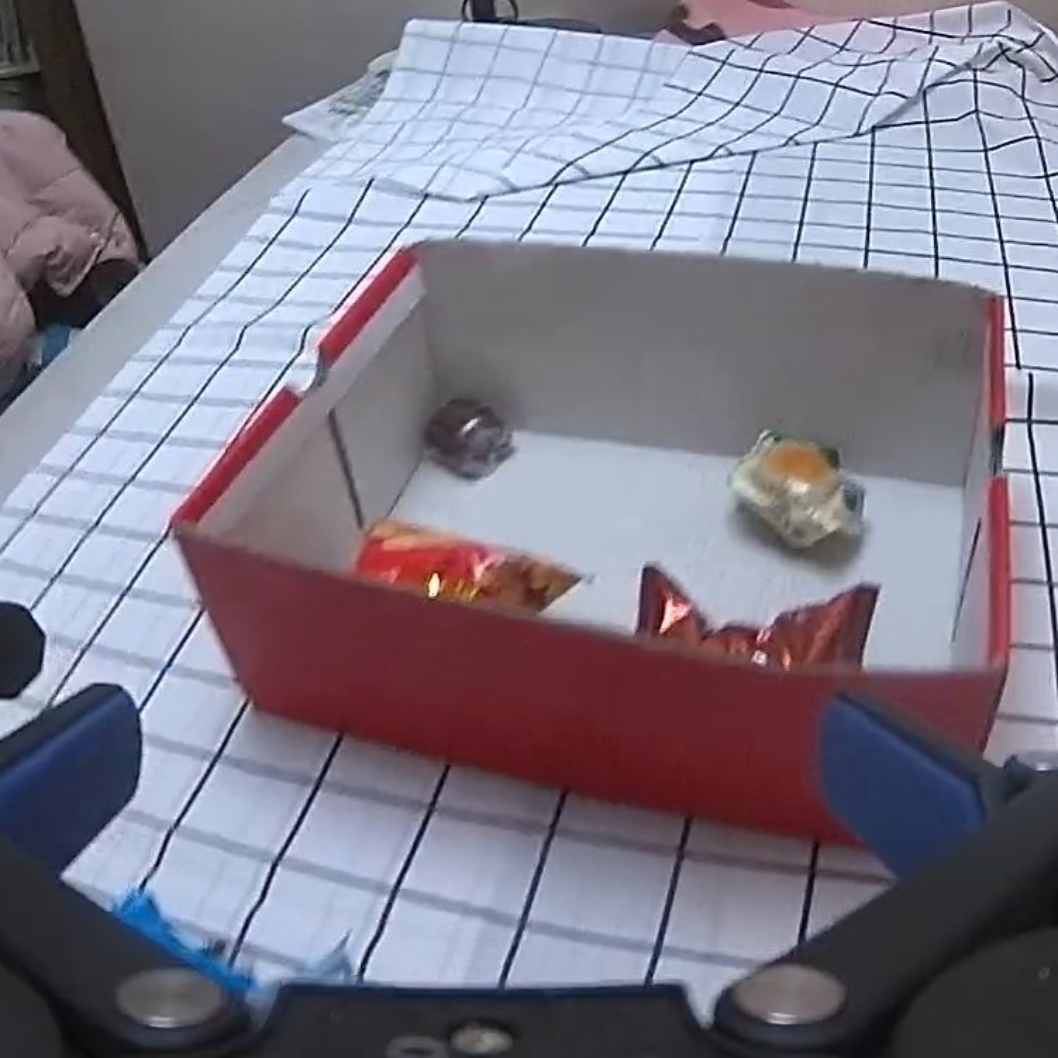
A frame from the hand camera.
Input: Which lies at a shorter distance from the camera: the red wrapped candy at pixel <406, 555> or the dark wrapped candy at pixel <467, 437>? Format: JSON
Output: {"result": "red wrapped candy"}
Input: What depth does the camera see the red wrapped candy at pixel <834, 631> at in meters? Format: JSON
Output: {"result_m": 0.348}
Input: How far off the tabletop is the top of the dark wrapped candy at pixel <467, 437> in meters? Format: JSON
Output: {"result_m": 0.025}
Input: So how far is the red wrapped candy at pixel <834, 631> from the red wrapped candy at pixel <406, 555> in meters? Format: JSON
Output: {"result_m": 0.161}
